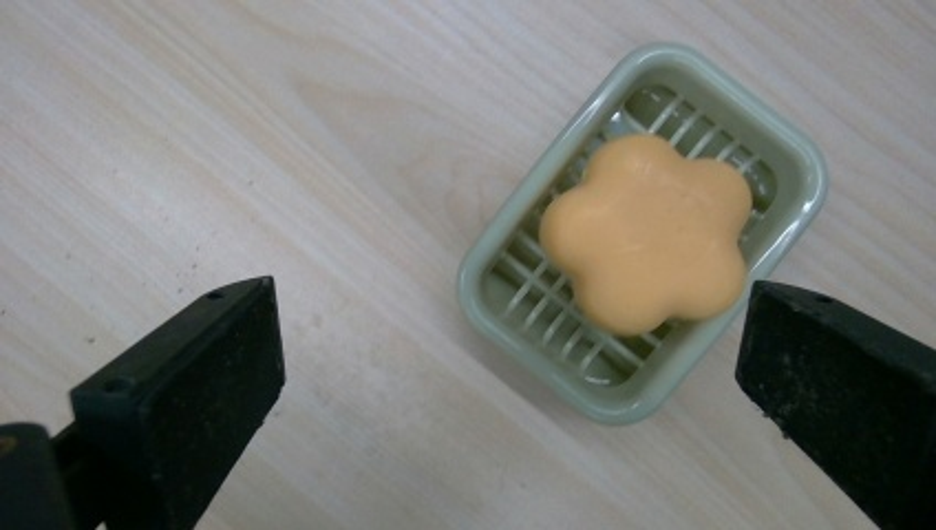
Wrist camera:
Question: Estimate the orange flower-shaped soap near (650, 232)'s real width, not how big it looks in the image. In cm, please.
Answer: 6.2

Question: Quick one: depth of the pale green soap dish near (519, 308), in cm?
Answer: 19.1

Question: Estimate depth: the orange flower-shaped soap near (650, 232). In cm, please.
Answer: 14.7

